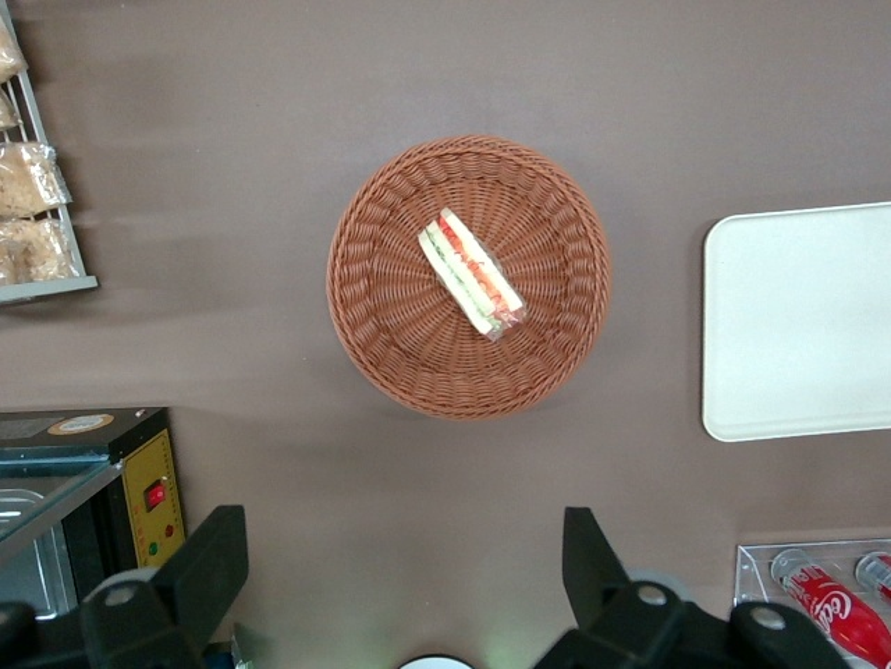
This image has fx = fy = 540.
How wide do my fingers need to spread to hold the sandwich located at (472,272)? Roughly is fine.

around 52mm

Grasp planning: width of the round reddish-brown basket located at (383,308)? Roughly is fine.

around 290mm

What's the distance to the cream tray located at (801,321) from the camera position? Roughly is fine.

around 620mm

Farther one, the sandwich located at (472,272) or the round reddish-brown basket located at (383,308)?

the round reddish-brown basket

